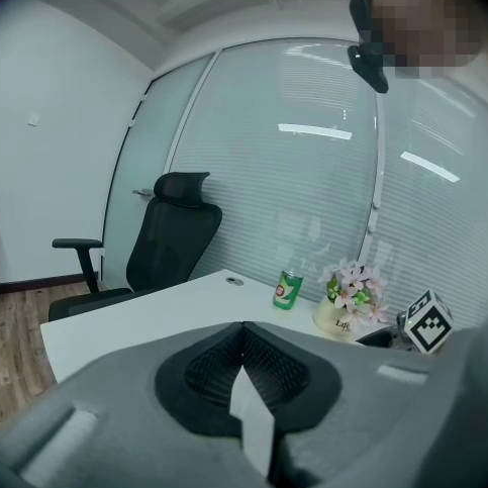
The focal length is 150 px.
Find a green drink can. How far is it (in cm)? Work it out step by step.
Position in the image: (289, 284)
Edge pixels: (281, 307), (294, 269)
Apparent size = sqrt((294 - 281)**2 + (307 - 269)**2) = 40 px
True size ~ 11.4 cm
Distance = focal length * true size / apparent size = 150 * 11.4 / 40 = 42.8 cm
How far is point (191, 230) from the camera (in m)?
0.615
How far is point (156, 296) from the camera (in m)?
0.315
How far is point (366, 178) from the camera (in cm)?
48.8
